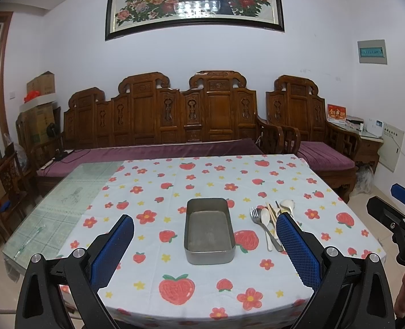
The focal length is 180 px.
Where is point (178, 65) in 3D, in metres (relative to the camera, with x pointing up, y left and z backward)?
(0.927, 0.230, -1.454)

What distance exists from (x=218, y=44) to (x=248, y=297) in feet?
5.824

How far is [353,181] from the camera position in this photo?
1097 millimetres

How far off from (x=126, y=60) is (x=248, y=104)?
129.0 cm

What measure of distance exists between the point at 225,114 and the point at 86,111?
147.4 cm

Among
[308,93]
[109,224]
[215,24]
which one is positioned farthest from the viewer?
[308,93]

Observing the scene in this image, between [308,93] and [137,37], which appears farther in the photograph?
[308,93]

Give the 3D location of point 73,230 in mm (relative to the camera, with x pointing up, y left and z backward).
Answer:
(-228, 449, -458)

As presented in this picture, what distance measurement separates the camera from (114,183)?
747mm

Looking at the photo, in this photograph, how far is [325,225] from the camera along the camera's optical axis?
0.449m

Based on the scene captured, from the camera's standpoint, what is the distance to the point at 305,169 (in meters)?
0.812

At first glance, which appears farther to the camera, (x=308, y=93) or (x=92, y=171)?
(x=308, y=93)

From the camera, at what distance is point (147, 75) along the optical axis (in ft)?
4.801

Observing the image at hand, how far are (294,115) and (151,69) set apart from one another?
1466 millimetres

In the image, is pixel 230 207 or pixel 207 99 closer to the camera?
pixel 230 207

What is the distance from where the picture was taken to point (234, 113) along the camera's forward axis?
154.9 cm

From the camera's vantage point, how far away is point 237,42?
4.442ft

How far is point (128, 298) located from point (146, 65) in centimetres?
174.6

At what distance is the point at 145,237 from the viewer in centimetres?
46.7

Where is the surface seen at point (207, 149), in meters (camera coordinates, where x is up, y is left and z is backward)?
(0.120, -0.034, -1.397)

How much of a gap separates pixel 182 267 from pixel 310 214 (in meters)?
0.448

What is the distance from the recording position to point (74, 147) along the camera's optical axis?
1.615 meters

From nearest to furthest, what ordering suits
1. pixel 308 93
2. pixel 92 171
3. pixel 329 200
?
1. pixel 329 200
2. pixel 92 171
3. pixel 308 93
